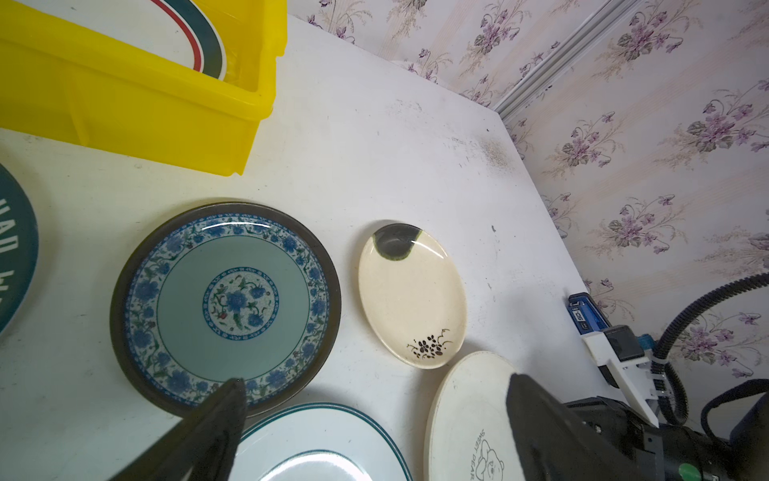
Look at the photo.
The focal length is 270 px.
### up or down, end-effector frame, gripper line to the yellow plastic bin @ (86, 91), how far
Up: 3.5 inches.

### What is the lateral distance, with direction, from the gripper tips to the teal patterned plate @ (228, 299)?
Left: 4.5 inches.

### am i left of the yellow plastic bin
Write 1 for yes and 0 for no.
0

### fingertips to the yellow plastic bin, forward component along the gripper's pointing direction only?
4.6 inches.

